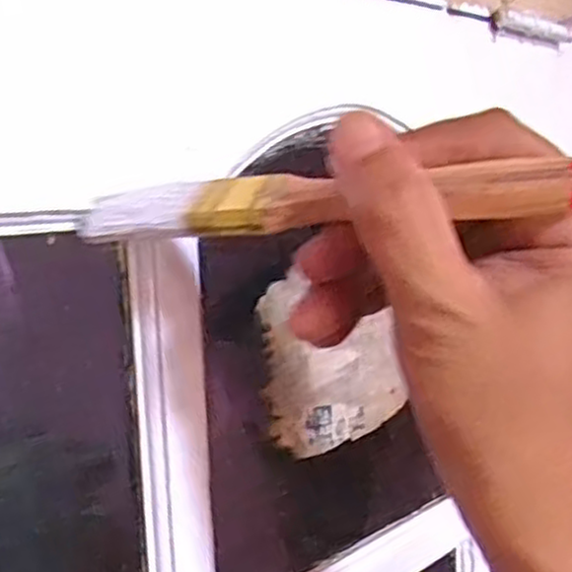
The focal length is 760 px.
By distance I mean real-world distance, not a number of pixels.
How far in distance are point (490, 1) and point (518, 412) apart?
0.983ft

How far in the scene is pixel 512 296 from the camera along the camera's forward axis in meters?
0.202

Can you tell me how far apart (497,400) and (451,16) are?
0.268 metres

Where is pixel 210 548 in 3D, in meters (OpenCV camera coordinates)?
(-0.031, 0.107, 0.312)

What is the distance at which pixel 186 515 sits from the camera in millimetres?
299

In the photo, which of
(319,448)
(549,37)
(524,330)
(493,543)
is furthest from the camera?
(549,37)

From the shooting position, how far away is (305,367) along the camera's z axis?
35.4 centimetres

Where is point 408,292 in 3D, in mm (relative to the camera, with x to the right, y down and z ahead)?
(33, 2, 202)

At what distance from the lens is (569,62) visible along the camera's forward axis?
0.500 metres

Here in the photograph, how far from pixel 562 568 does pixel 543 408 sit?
4.6cm

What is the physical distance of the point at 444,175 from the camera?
205 millimetres

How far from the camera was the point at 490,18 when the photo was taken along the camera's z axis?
423 mm

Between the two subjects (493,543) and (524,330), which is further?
(493,543)

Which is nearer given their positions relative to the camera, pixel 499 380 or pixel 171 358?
pixel 499 380

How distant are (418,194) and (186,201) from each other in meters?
0.080

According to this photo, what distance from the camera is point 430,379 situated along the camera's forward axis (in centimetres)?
20.8

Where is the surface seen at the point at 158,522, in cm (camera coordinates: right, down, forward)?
(-4.9, 9.0, 29.4)

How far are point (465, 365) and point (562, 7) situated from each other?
1.240 ft

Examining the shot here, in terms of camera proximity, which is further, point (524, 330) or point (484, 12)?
point (484, 12)

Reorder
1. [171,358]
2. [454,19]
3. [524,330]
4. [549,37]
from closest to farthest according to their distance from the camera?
[524,330] < [171,358] < [454,19] < [549,37]

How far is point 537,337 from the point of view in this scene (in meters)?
0.198

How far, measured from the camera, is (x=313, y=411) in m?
0.360

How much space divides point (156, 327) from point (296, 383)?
0.293ft
